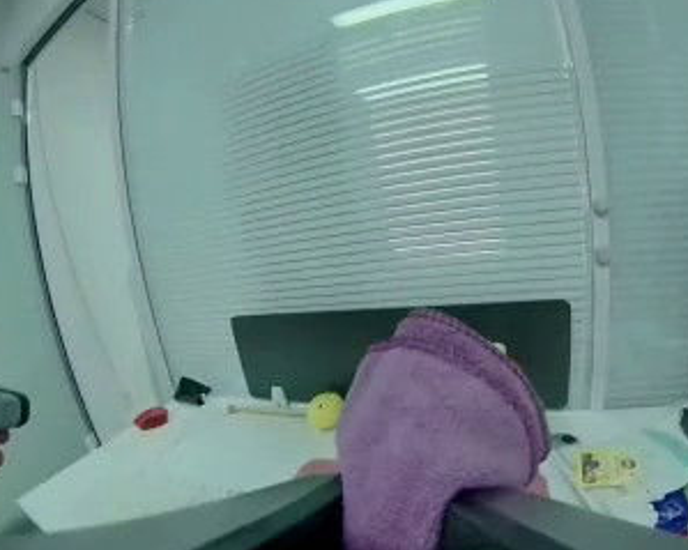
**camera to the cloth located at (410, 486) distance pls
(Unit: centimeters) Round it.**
8 centimeters

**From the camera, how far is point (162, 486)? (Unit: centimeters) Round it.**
55 centimeters

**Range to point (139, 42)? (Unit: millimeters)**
951 millimeters

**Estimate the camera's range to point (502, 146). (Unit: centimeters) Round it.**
60 centimeters

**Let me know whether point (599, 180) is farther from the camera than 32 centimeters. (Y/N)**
Y

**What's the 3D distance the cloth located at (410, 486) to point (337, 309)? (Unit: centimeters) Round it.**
71 centimeters

